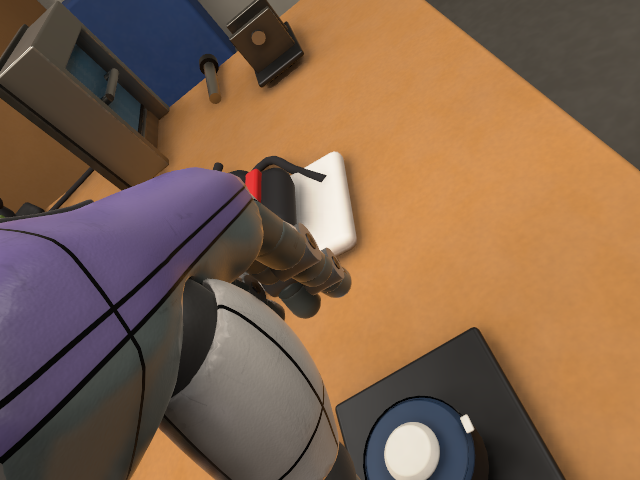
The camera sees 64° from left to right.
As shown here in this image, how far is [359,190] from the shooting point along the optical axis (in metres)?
0.567

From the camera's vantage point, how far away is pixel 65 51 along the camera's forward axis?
0.814m

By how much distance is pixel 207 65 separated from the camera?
1.005 m

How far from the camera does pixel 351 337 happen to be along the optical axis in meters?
0.457

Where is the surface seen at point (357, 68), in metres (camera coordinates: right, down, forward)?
(0.053, -0.242, 0.721)

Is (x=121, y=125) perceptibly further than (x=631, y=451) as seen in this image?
Yes

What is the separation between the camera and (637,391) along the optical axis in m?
0.309

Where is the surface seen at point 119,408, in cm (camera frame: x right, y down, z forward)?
(-2.6, 2.2, 6.6)

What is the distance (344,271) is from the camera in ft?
0.711

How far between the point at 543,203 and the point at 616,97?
1.150m

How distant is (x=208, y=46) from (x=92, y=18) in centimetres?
48.7

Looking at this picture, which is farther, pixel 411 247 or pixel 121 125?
pixel 121 125

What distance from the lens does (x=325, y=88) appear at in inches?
29.19

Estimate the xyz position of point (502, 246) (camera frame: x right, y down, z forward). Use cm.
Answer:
(15.0, 0.5, 42.1)

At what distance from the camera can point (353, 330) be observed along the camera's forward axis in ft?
1.510

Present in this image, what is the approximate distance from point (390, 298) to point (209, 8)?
100.56 inches

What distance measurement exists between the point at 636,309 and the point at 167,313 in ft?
1.141

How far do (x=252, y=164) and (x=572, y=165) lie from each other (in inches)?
17.32

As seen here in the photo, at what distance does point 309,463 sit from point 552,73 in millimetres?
1677

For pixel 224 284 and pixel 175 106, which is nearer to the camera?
pixel 224 284

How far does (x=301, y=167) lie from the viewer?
620 mm

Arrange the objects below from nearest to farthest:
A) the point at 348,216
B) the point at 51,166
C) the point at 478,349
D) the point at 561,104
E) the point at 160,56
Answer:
the point at 478,349
the point at 348,216
the point at 561,104
the point at 51,166
the point at 160,56

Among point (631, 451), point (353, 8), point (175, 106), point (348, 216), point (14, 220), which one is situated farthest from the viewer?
point (175, 106)
